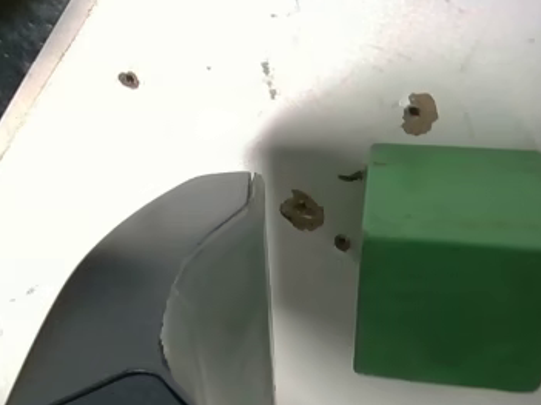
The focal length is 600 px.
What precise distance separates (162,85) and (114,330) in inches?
3.30

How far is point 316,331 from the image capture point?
0.184 metres

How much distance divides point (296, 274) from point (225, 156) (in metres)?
0.042

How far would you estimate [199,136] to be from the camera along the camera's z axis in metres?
0.155

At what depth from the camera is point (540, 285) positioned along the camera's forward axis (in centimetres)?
11.3

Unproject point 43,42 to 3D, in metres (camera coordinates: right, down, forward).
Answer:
(-0.056, -0.039, 0.149)

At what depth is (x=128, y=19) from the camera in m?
0.142

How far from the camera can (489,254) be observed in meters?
0.112

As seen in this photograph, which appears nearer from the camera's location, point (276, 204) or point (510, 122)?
point (510, 122)

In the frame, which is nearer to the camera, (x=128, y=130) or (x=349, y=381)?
(x=128, y=130)

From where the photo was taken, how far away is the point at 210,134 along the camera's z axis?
6.09 inches

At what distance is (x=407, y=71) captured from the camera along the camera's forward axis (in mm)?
137

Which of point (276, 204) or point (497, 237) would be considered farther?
point (276, 204)

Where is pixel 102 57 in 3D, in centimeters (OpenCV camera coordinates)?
(-4.1, -3.5, 14.8)

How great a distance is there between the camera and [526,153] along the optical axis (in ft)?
0.460

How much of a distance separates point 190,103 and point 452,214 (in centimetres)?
6.9

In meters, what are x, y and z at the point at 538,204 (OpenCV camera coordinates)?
(0.054, 0.000, 0.122)

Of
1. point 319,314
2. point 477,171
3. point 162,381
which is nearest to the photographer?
point 162,381

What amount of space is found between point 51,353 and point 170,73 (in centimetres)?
8.7

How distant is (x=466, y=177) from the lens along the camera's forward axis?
0.131m

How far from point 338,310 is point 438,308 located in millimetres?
61

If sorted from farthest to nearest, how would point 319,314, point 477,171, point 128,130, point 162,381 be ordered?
point 319,314, point 128,130, point 477,171, point 162,381
